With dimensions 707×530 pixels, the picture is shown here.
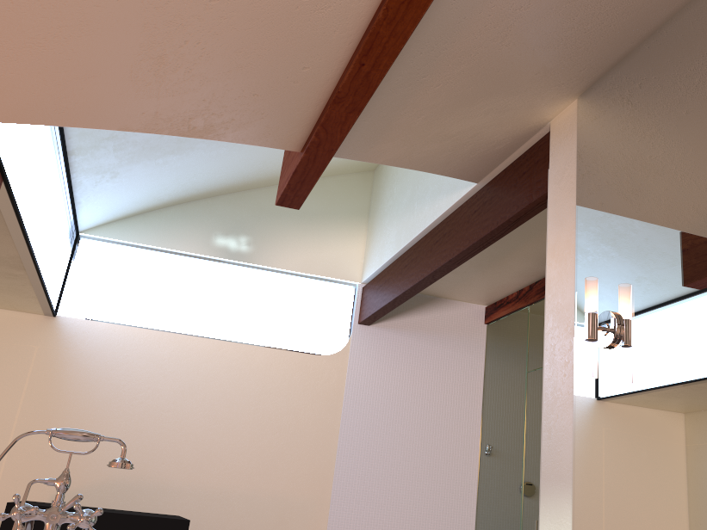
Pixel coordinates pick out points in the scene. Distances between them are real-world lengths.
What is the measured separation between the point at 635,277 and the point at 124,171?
3234 millimetres

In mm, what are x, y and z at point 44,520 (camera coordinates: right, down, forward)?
(-792, 657, 1955)

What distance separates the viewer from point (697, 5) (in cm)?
240

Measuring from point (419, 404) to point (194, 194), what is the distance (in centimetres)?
223

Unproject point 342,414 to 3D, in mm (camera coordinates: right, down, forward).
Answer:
(-79, 1057, 5389)

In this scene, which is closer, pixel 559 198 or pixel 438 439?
pixel 559 198

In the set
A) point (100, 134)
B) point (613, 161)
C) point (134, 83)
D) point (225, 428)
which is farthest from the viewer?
point (225, 428)

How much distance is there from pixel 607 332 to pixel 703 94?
77cm

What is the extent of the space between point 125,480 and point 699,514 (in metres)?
3.84

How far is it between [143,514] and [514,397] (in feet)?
8.34

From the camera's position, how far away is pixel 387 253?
5.21 metres

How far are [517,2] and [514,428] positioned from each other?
3580 millimetres

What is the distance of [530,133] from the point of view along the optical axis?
3.33 meters

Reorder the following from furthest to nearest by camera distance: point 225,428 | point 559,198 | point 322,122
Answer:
point 225,428
point 559,198
point 322,122

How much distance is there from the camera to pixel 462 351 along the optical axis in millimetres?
5802

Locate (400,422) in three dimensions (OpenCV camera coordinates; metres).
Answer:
(0.34, 1.13, 5.49)

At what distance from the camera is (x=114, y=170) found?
14.9 ft

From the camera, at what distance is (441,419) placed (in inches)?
220

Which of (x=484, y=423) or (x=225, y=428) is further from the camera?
(x=484, y=423)

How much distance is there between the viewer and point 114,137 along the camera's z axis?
4112mm

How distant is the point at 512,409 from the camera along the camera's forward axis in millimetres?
5225

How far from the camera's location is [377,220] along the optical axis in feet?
18.6
